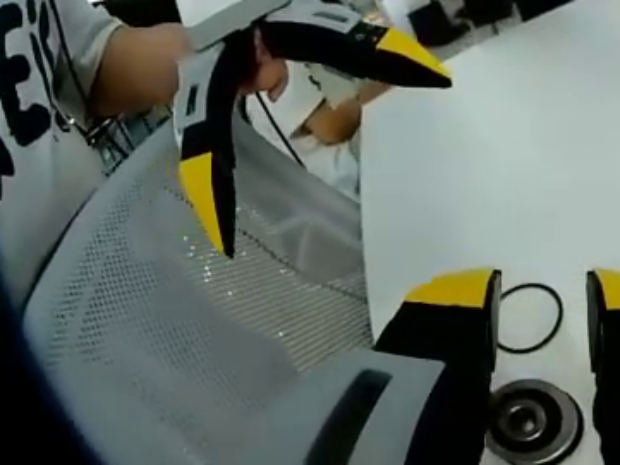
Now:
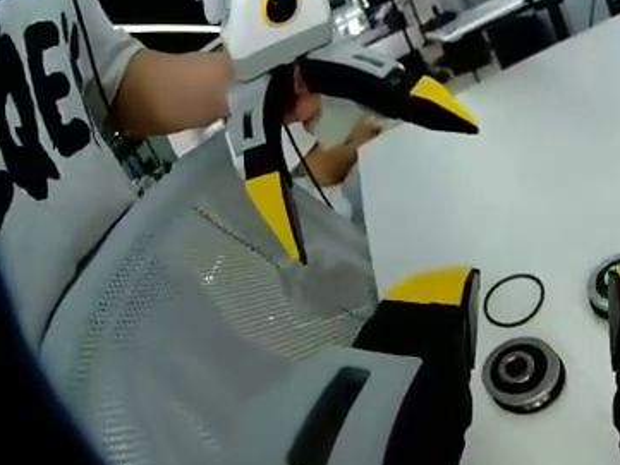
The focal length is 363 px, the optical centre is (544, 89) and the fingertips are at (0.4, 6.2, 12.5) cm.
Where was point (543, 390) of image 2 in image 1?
[557, 449]
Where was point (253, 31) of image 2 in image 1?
out of view
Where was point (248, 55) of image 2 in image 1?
[199, 23]
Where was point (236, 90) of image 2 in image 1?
[190, 60]
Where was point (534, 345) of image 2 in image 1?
[546, 392]
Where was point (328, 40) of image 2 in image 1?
[289, 0]
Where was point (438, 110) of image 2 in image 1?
[410, 64]
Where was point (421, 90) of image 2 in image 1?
[389, 42]
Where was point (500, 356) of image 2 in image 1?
[503, 401]
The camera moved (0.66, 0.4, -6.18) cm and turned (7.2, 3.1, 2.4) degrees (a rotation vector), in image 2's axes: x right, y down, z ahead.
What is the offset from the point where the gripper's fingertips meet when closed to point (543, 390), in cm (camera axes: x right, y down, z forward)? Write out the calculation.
In image 1: (557, 449)
Lens distortion: too large to triangulate
Estimated depth ≈ 13.1 cm
Right of the camera ≈ 0.0 cm
Down from the camera ≈ 14.6 cm
From the fingertips = (right, down, depth) − fingertips = (0.0, 14.6, 13.1) − (0.4, 6.2, 12.5) = (-0.4, 8.4, 0.6) cm
Would closing now pinch that exact spot? no
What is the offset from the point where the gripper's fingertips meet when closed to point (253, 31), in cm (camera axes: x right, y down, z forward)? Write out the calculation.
In image 1: out of view, so can't triangulate
Estimated depth ≈ 16.9 cm
Right of the camera ≈ -18.0 cm
Down from the camera ≈ -3.6 cm
From the fingertips = (right, down, depth) − fingertips = (-18.0, -3.6, 16.9) − (0.4, 6.2, 12.5) = (-18.4, -9.8, 4.4) cm
Would closing now pinch that exact spot? no
